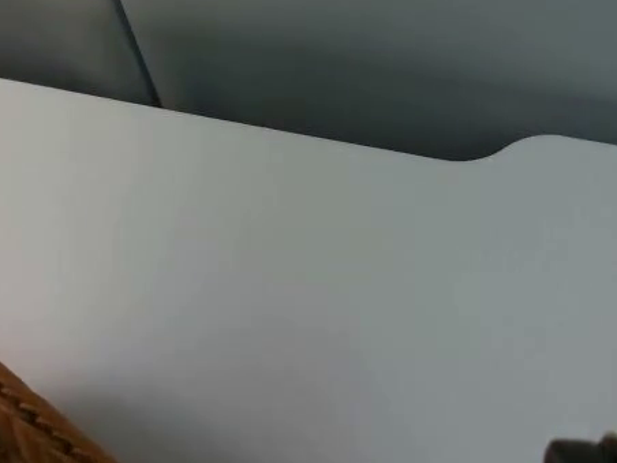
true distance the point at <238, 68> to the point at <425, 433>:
28 centimetres.
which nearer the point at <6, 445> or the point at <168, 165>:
The point at <6, 445>.
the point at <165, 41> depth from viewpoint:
57 centimetres.
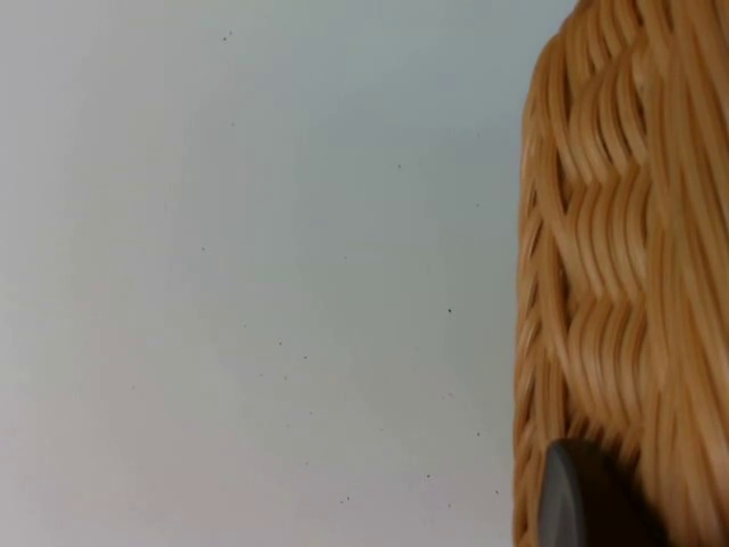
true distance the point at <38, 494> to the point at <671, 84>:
22 centimetres.
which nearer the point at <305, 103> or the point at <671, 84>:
The point at <671, 84>.
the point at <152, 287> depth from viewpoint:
24 centimetres.
